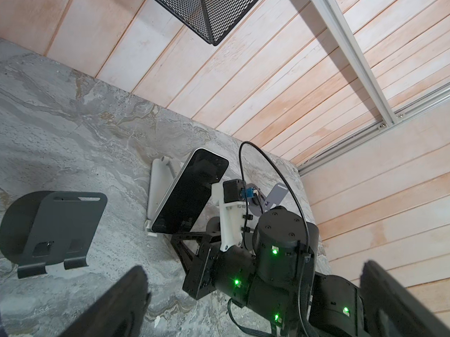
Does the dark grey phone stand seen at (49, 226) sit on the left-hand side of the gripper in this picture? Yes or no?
yes
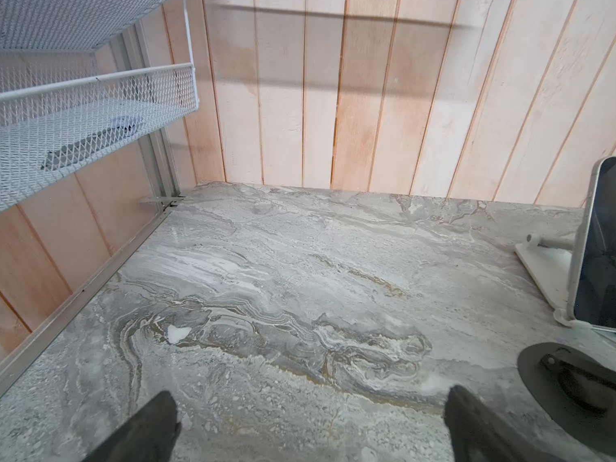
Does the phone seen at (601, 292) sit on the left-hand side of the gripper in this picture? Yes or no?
no
